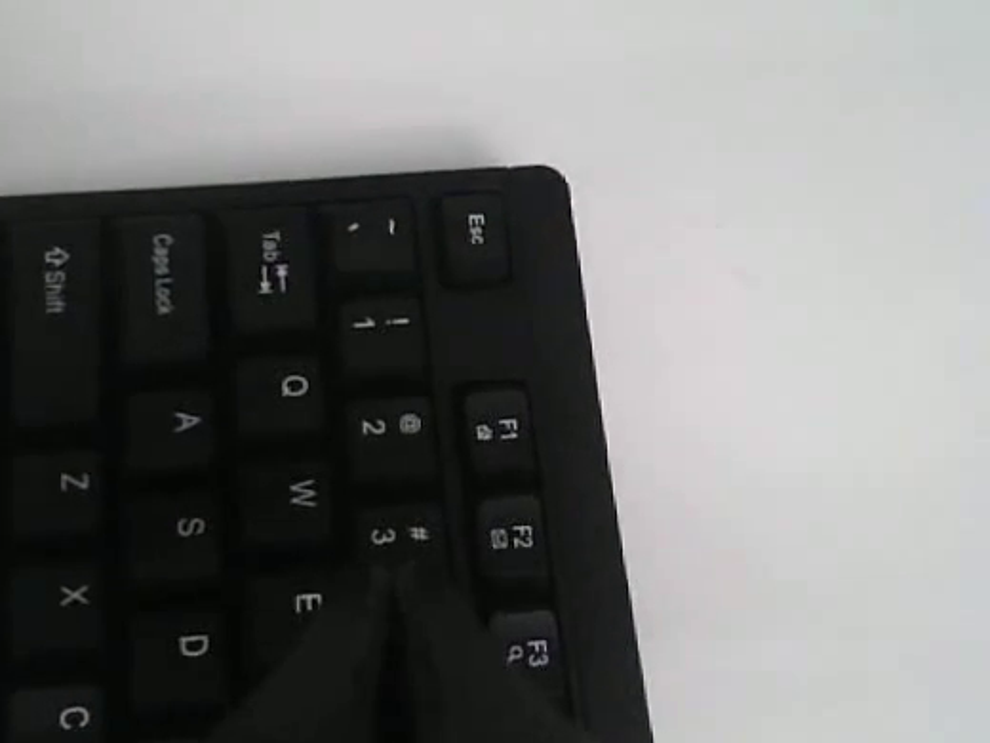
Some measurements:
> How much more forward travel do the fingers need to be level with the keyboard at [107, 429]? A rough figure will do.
Something like 5 cm.
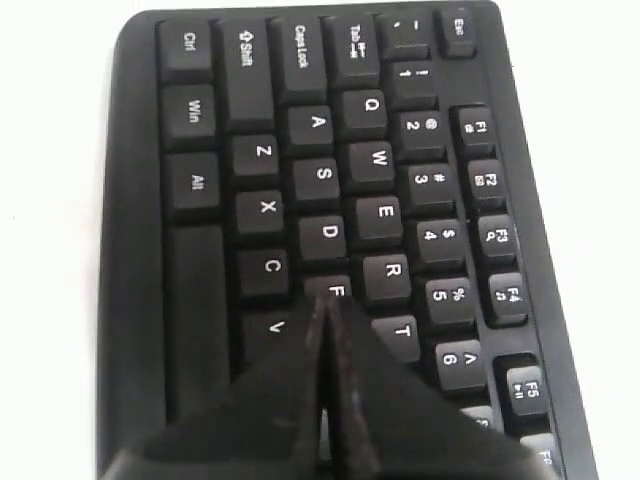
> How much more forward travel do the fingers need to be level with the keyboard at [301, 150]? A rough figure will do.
Something like 6 cm.
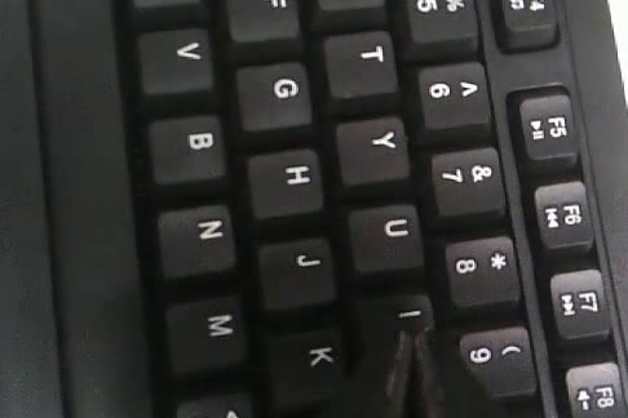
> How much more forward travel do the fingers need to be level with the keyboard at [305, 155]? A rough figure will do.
Something like 3 cm.
